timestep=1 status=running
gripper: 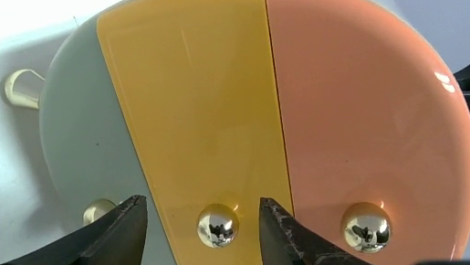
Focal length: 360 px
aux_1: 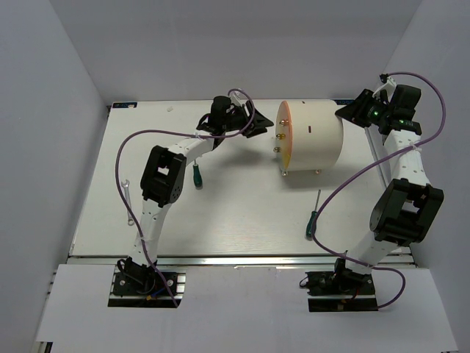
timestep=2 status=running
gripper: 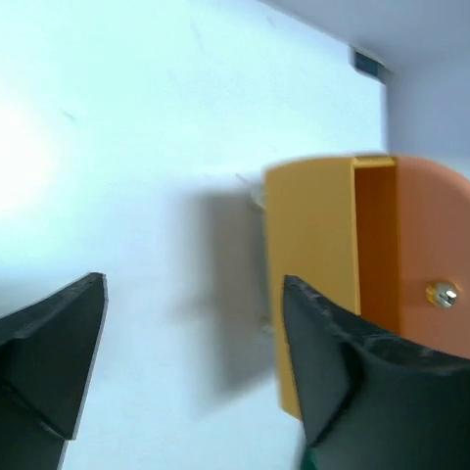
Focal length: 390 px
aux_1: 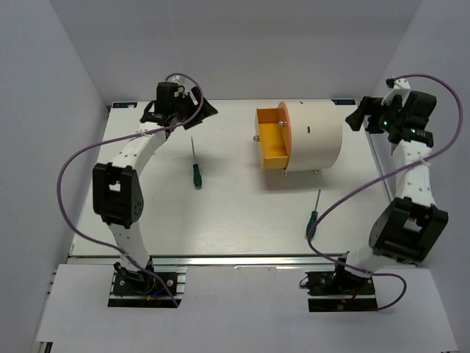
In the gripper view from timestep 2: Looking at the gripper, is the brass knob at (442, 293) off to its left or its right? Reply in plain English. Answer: Should be right.
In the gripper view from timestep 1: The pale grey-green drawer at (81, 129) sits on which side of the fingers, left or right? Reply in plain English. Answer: The answer is left.
